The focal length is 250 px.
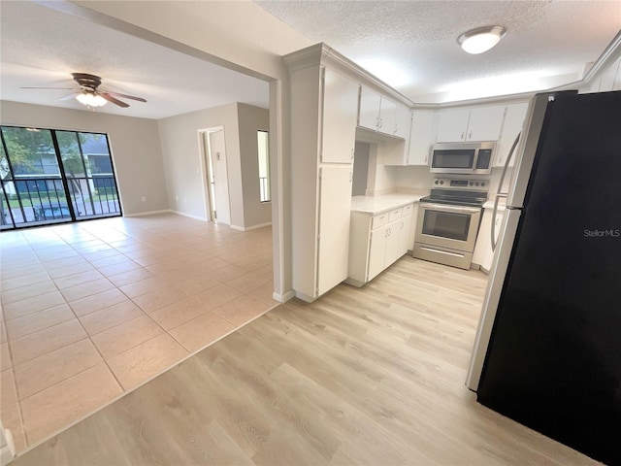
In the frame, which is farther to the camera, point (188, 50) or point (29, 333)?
point (29, 333)

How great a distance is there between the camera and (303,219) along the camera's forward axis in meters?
2.44

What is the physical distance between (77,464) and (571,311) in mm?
2562

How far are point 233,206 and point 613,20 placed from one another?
18.0ft

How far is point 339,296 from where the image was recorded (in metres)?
2.80

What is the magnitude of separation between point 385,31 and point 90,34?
2609 millimetres

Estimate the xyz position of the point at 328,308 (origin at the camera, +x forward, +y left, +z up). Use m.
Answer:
(2.58, -0.19, -0.78)

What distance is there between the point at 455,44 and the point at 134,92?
181 inches

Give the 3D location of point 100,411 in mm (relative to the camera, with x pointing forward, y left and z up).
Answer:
(1485, 1250, -1060)

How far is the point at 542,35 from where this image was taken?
87.7 inches

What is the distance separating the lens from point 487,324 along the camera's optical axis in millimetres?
1523

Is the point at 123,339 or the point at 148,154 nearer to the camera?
the point at 123,339

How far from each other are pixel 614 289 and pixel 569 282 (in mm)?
149

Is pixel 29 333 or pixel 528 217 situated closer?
pixel 528 217

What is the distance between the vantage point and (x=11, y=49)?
248cm

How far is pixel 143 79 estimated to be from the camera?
11.0 ft

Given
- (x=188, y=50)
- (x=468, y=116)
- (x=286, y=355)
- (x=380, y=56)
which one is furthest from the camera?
(x=468, y=116)

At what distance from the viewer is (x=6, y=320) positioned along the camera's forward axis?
2301mm

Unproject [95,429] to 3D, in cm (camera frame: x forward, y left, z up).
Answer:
(138, 119, -109)

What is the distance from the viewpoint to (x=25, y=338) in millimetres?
2082

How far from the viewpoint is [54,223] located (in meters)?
5.57

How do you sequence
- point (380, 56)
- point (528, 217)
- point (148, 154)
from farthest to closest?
point (148, 154) → point (380, 56) → point (528, 217)

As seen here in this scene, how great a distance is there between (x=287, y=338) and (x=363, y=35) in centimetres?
277
